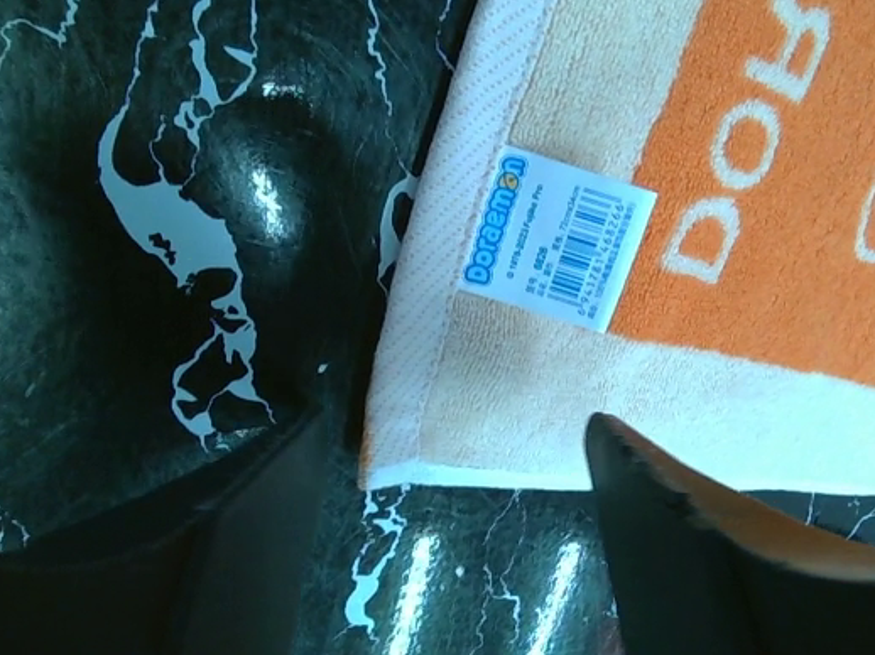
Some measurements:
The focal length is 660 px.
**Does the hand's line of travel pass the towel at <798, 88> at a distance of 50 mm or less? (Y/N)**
N.

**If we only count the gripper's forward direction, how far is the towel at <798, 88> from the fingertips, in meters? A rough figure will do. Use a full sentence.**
The axial distance from the jaws to the towel at <798, 88> is 0.09 m.

